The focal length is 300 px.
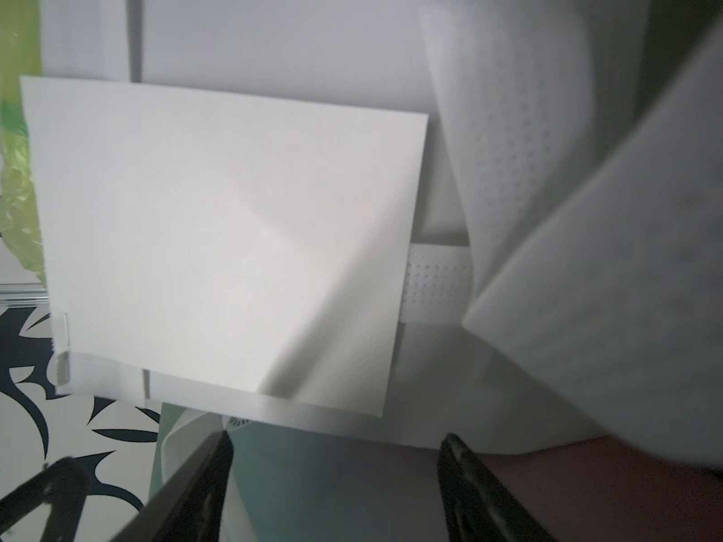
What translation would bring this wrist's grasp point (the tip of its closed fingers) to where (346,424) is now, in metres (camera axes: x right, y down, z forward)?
(0.000, 0.001, 0.016)

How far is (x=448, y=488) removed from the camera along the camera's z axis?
8.6 centimetres

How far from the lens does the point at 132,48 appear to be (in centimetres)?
7.5

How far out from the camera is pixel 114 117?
0.266 ft

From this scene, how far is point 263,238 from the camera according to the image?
0.087 metres

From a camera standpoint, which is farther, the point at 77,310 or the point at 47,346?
the point at 47,346

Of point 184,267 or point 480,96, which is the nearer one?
point 480,96

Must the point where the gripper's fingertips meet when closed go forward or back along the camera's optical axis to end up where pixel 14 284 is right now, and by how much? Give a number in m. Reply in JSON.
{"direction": "forward", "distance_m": 0.453}

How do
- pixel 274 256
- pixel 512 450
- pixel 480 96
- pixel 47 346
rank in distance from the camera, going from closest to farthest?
pixel 480 96, pixel 274 256, pixel 512 450, pixel 47 346

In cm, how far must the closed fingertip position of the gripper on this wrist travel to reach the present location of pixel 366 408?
1.5

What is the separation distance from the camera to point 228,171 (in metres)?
0.082

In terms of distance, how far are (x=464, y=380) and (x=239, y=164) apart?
0.321 ft

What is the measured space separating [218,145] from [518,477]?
0.156m

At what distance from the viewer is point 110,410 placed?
527mm

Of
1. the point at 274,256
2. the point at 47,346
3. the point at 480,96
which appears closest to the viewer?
the point at 480,96

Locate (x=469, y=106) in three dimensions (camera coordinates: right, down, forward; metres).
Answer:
(0.024, -0.034, 0.069)

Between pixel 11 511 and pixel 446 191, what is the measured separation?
0.172 metres

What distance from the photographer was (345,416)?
109 mm

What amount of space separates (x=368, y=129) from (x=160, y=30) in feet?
0.189

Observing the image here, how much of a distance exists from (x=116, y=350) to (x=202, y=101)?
0.290ft

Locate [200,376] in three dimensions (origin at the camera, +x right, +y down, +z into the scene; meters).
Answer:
(-0.058, 0.035, 0.105)

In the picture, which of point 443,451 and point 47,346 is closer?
point 443,451

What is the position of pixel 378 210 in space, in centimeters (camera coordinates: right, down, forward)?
(0.4, -1.5, 8.1)

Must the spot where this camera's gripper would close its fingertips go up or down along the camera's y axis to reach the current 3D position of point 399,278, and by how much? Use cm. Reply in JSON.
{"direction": "up", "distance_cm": 5.0}

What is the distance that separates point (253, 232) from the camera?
8.7cm

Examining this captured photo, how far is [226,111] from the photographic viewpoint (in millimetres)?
77

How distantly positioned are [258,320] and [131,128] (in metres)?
0.063
